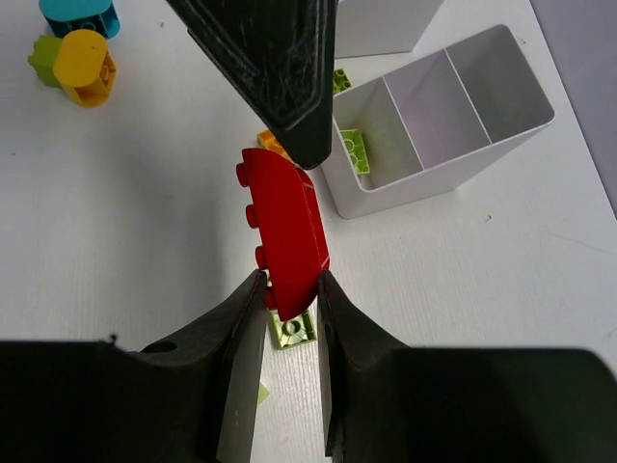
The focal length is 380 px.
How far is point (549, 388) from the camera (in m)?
0.032
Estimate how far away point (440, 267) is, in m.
0.380
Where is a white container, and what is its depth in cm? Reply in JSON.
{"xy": [447, 175], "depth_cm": 33.6}
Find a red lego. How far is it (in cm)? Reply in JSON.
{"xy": [283, 223], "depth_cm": 13.4}
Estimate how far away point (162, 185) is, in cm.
35.2
